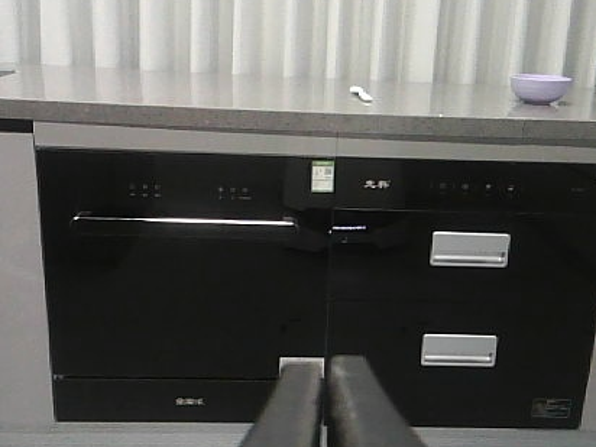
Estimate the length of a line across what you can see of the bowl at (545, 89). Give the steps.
True size ≈ 11.7 cm
Edge pixels: (512, 89), (567, 89)
Size in pixels = 567 - 512 = 55 px
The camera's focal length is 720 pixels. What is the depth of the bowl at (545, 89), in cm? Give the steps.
Distance from the camera = focal length · true size / size in pixels = 720 · 11.7 / 55 = 153.2 cm
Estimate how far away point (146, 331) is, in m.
1.533
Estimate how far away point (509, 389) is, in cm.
162.5
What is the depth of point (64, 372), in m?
1.556
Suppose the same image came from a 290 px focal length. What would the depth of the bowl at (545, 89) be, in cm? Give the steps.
Distance from the camera = focal length · true size / size in pixels = 290 · 11.7 / 55 = 61.7 cm
